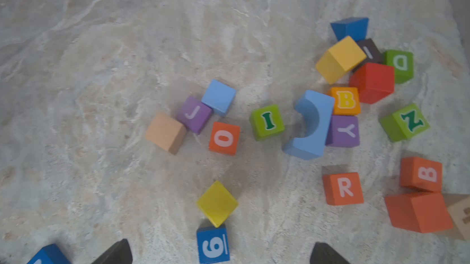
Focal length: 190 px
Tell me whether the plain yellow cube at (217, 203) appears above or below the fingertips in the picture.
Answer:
above
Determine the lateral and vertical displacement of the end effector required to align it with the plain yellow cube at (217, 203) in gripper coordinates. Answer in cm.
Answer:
left 0.3 centimeters, down 4.0 centimeters
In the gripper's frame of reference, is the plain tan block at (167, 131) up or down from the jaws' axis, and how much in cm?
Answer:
up 1.1 centimeters
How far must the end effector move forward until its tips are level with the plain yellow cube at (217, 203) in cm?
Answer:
7.4 centimeters
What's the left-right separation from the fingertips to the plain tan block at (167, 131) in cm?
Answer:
left 5.4 centimeters
